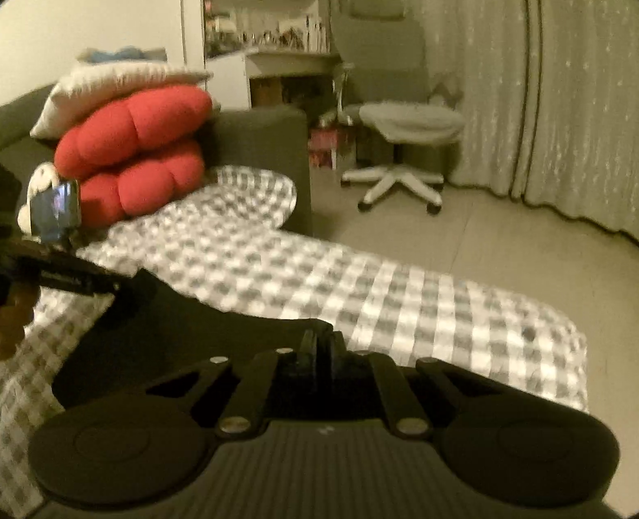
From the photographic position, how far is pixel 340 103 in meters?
1.37

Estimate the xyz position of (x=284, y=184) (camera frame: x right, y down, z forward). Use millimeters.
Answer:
(-69, -148, 588)

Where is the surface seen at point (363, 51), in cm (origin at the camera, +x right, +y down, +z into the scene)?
(21.4, -103.2, 123.6)

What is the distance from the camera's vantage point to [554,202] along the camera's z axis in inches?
50.25

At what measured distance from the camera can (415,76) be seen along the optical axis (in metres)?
1.27

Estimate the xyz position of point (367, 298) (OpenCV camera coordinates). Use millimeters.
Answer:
(45, 37, 286)

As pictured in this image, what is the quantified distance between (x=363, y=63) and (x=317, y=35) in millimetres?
531

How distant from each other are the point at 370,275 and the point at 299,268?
79 mm

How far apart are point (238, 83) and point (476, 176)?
1.31m

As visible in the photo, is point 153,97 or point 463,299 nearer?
point 463,299

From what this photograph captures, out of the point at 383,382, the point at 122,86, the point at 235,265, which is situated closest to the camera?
the point at 383,382

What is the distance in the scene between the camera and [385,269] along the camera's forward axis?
0.34 metres

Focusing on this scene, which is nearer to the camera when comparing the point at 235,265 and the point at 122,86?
the point at 235,265

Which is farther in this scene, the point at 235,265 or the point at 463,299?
the point at 235,265

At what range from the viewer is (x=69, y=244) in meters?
0.40

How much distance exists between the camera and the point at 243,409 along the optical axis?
0.199 ft

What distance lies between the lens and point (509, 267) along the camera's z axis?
98.6 cm

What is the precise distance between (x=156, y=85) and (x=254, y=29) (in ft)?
4.19

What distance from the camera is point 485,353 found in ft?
0.71

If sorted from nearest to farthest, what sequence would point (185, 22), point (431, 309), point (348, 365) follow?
1. point (348, 365)
2. point (431, 309)
3. point (185, 22)

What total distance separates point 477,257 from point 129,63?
1.23m

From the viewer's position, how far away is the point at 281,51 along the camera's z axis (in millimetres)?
1018

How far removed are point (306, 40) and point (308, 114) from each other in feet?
1.63
